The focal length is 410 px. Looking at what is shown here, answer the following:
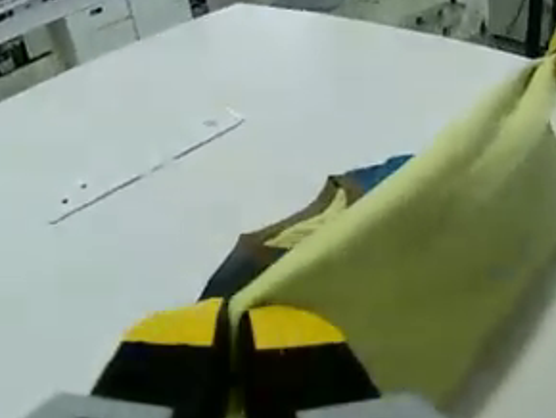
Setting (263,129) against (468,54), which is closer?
(263,129)

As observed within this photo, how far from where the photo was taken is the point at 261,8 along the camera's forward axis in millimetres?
1033

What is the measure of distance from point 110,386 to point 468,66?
677mm

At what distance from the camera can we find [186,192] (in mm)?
443

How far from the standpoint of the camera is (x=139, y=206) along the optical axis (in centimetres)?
43.6

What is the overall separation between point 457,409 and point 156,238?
31.0cm

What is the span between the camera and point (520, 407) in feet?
0.70

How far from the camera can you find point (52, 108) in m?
0.70

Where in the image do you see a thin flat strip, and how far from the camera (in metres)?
(144,169), 0.490 metres

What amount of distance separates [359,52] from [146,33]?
6.325 ft

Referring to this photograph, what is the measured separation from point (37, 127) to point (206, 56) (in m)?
0.37

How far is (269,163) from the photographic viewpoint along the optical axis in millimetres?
465

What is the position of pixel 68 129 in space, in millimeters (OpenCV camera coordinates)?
(-355, -126, 611)

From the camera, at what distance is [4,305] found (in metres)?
0.33

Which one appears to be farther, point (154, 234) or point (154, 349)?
point (154, 234)

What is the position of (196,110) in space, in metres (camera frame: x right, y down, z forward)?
(-0.124, -0.149, 0.594)

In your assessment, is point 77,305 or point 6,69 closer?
point 77,305

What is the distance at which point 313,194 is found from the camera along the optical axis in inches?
16.26

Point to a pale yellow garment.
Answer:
(441,236)
